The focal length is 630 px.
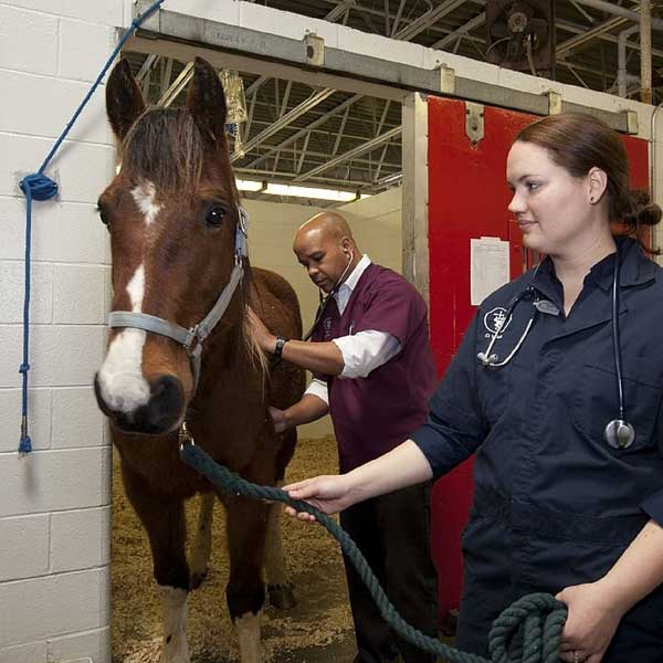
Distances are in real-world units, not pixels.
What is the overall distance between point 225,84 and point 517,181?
161 cm

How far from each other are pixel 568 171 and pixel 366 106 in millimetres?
5827

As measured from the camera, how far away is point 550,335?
3.49 ft

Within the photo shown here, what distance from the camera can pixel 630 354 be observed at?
96 cm

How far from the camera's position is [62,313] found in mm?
1878

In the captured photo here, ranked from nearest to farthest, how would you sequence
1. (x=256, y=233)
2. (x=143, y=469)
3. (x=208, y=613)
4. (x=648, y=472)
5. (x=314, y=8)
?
(x=648, y=472), (x=143, y=469), (x=208, y=613), (x=314, y=8), (x=256, y=233)

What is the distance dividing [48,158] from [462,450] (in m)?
1.41

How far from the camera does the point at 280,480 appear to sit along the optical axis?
2.92 meters

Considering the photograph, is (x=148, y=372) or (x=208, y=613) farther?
(x=208, y=613)

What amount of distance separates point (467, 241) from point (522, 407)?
1556mm

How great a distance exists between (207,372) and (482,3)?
152 inches

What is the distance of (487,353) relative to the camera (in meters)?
1.14

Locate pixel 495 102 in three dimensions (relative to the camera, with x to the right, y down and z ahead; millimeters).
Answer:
(678, -947, 2604)

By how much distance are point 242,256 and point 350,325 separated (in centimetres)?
58

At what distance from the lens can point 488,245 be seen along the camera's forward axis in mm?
2564

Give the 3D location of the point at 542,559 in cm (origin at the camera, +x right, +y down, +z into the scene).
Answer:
(34, 37, 101)

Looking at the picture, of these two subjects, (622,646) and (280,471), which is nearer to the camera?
(622,646)

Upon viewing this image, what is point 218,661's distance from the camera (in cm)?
223

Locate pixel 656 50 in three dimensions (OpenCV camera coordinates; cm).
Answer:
(261, -226, 506)

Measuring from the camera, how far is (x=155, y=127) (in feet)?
4.36

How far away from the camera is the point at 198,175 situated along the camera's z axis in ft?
4.31

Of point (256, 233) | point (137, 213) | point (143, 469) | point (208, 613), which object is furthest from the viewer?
point (256, 233)

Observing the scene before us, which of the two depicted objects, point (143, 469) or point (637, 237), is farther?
point (143, 469)
